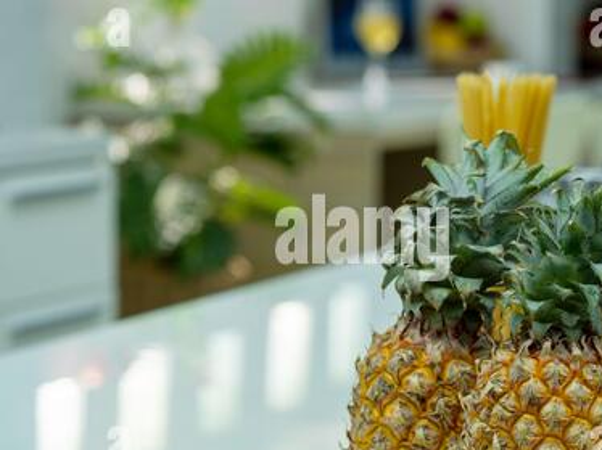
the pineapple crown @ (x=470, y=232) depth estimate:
1.21m
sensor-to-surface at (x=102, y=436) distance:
1.65m
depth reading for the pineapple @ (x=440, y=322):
1.22m
